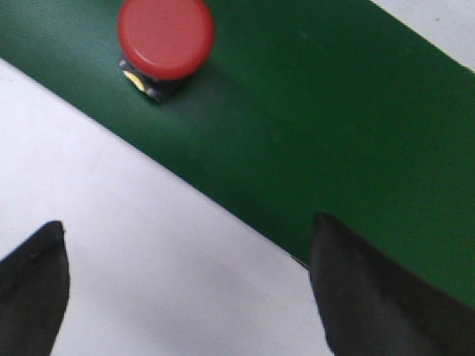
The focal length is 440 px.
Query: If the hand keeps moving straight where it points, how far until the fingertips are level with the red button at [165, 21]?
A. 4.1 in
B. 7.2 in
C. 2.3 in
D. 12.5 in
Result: A
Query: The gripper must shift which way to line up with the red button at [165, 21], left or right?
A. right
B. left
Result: B
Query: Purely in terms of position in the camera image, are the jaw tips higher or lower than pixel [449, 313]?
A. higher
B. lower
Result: A
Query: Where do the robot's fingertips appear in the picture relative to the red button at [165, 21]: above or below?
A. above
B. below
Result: B
